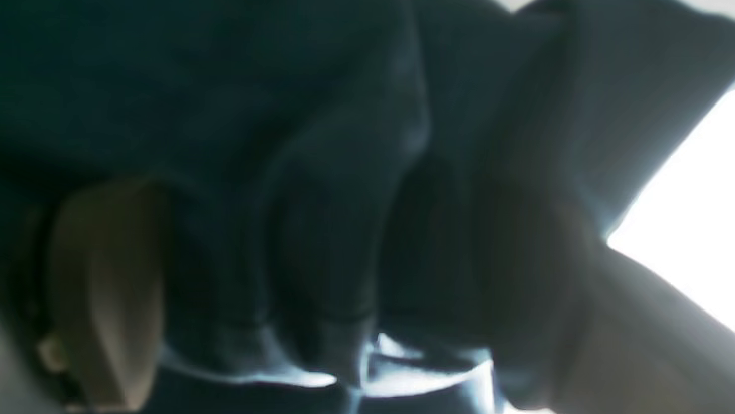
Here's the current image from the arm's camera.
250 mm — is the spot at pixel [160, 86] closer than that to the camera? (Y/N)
Y
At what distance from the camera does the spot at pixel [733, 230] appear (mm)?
about 191 mm
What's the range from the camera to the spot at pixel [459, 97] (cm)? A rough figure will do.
about 10 cm
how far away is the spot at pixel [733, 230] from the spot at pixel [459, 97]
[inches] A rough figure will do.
about 5 in
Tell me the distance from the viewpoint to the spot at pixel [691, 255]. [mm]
about 190 mm
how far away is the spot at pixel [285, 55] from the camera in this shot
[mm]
about 100 mm
